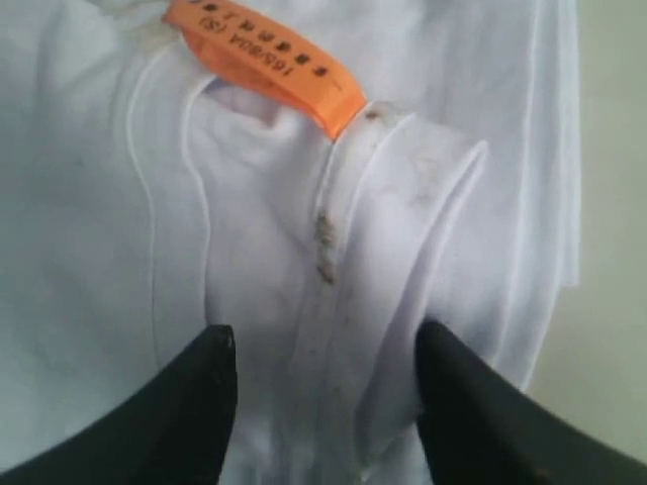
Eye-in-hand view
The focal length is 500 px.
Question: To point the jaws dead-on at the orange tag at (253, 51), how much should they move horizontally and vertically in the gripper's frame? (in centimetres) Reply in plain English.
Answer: It's 1.8 cm left and 7.0 cm up in the gripper's frame.

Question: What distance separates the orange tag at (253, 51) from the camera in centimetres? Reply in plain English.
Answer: 12.3 cm.

